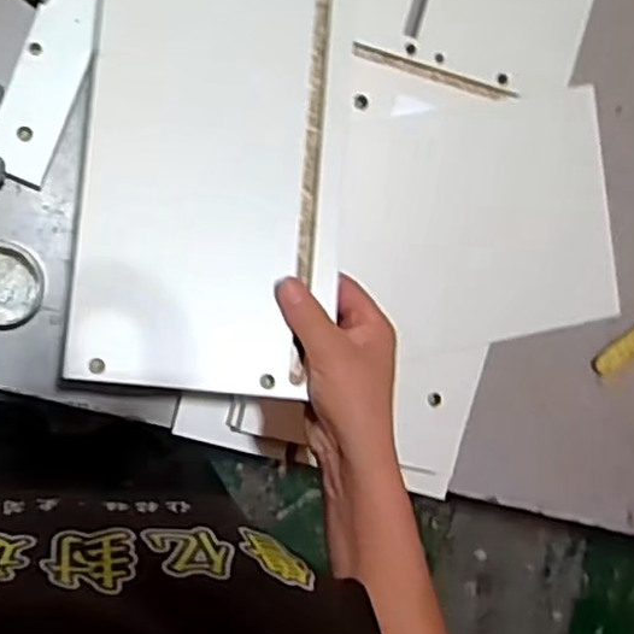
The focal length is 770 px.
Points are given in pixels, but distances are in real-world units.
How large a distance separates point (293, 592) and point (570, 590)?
4.608ft

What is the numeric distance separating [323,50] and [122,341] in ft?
0.754

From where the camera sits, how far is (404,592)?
464 mm

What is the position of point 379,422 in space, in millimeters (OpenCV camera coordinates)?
(34, 65, 472)

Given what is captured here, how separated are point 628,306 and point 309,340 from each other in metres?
0.451

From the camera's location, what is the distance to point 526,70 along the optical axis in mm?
694

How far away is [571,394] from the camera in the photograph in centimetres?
74.2

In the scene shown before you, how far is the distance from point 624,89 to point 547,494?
0.410 m

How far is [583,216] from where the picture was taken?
26.69 inches

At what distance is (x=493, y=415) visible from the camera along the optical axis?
70.9 centimetres

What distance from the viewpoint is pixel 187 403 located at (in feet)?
2.070

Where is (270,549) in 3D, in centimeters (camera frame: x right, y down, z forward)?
(-2.3, 10.6, 34.5)

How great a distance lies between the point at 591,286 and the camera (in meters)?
0.678

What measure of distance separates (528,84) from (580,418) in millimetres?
299

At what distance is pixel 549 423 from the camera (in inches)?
28.90

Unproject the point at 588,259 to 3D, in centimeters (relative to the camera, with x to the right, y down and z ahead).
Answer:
(21.6, -4.4, 67.8)

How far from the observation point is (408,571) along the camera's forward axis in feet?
1.540
